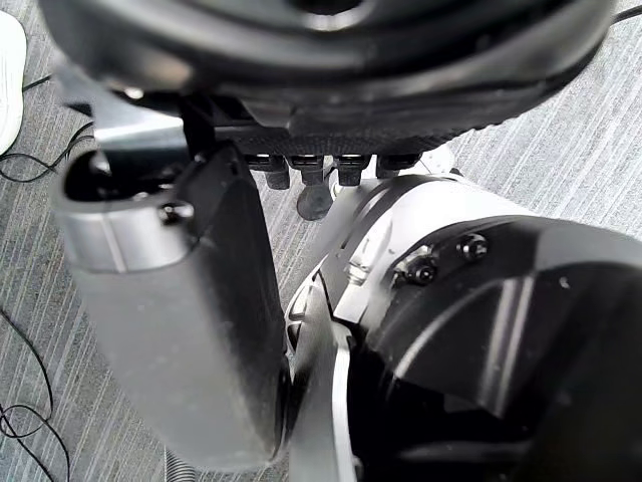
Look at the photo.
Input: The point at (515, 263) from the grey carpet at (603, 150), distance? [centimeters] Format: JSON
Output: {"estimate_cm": 70.6}
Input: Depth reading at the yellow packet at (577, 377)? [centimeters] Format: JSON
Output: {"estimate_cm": null}
